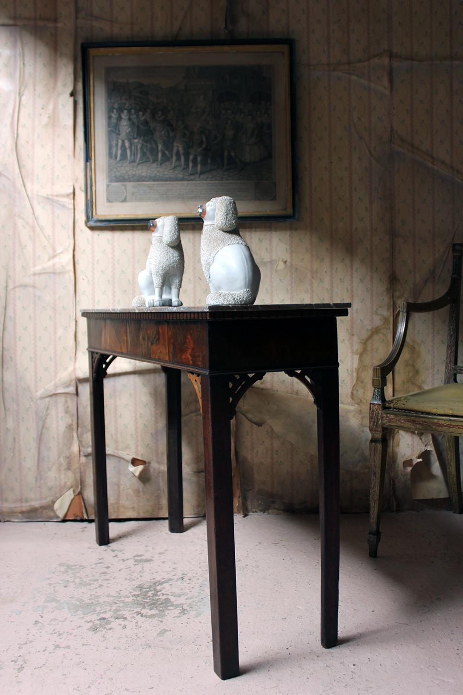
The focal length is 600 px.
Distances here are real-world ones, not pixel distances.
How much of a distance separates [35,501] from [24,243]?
124cm

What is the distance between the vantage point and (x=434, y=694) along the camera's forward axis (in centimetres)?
150

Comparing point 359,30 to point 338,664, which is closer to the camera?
point 338,664

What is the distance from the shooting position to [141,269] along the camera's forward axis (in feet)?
9.27

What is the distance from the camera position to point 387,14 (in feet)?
9.00

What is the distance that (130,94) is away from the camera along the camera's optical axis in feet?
9.02

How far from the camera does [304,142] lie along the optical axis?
9.12 ft

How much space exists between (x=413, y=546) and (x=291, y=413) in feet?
2.58

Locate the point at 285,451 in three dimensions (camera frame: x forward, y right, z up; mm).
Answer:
(2869, 259, -497)

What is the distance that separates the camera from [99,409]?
2.58 meters

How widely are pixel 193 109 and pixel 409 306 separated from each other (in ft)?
4.35

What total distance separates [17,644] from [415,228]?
232cm

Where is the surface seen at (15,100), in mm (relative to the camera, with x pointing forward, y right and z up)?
(2779, -1007, 1147)

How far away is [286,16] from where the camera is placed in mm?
2744

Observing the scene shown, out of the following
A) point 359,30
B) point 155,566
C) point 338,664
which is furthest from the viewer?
point 359,30

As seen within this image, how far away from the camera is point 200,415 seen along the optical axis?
113 inches

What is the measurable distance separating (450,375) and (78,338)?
5.68ft

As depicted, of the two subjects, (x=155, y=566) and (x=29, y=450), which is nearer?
(x=155, y=566)

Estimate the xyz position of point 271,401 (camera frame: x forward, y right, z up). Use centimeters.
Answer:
(285, 19, -26)

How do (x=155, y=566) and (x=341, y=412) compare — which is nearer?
(x=155, y=566)

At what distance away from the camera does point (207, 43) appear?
2705 millimetres

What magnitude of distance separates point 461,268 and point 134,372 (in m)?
1.62

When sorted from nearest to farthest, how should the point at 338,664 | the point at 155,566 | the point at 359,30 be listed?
the point at 338,664
the point at 155,566
the point at 359,30
